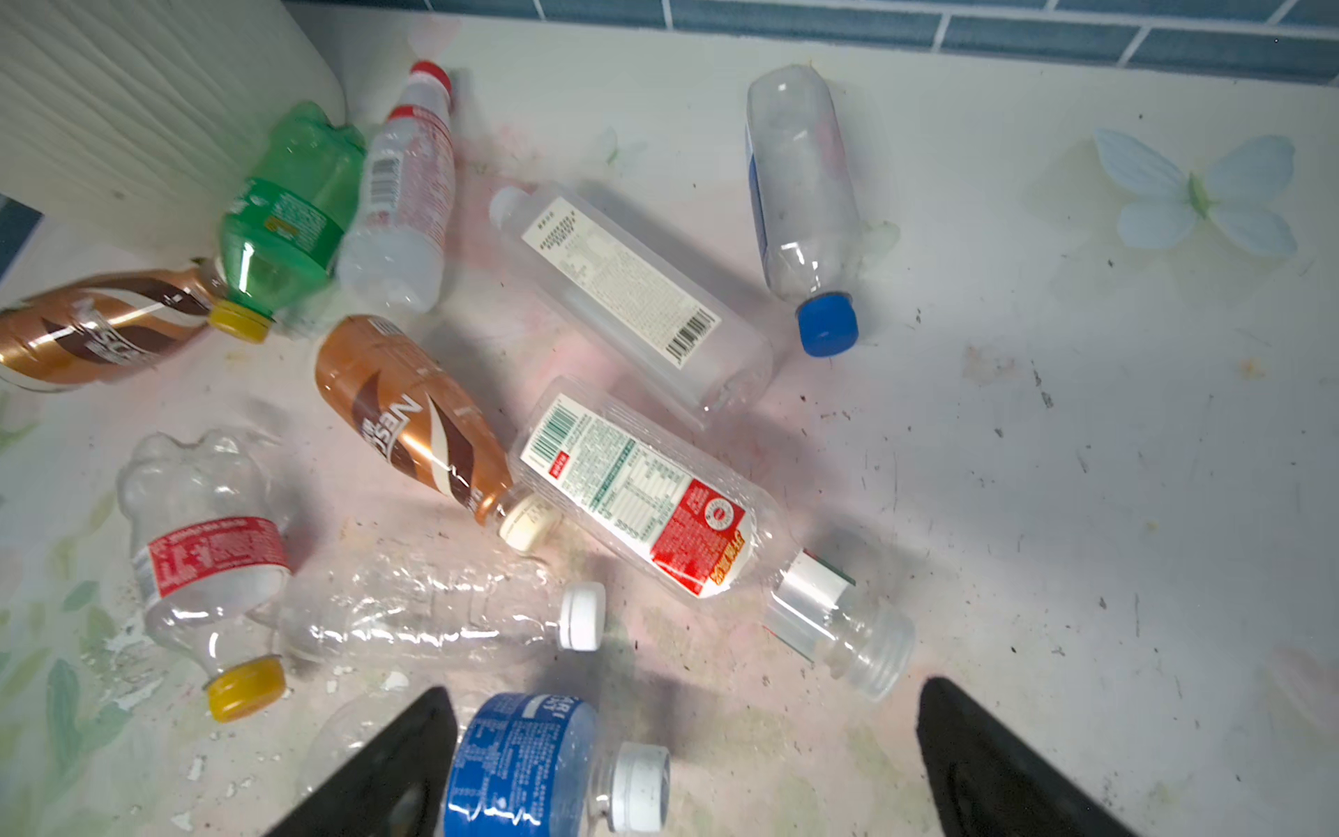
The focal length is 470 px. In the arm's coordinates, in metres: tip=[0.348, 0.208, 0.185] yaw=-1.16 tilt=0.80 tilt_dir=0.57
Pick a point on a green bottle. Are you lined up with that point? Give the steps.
Green bottle: pixel (290, 213)
Spot straight below the gripper: (726, 643)
Offset right in the image ≈ -0.278 m
Offset up in the image ≈ 0.252 m
Image right, in the arm's axes = (cos(yaw), sin(yaw)) = (cos(-1.16), sin(-1.16)) = (0.399, -0.917)
Image up, in the arm's axes = (-sin(yaw), cos(yaw)) = (0.917, 0.399)
Move = offset right × image right + offset up × image up = -0.278 × (0.399, -0.917) + 0.252 × (0.917, 0.399) = (0.120, 0.355) m
Goal = tip + move = (0.348, 0.208) + (0.120, 0.355) = (0.468, 0.563) m
Distance to move = √(0.120² + 0.355²) = 0.375 m
Lined up (within 0.02 m)? 0.375 ≥ 0.02, so no
